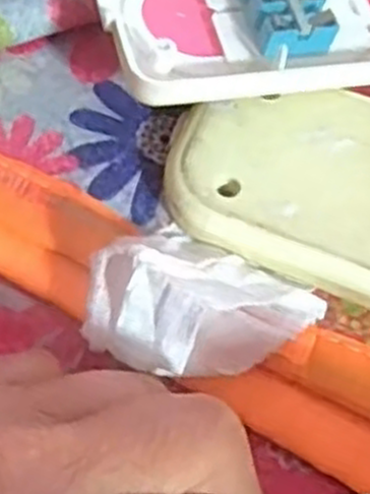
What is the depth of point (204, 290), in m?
0.179
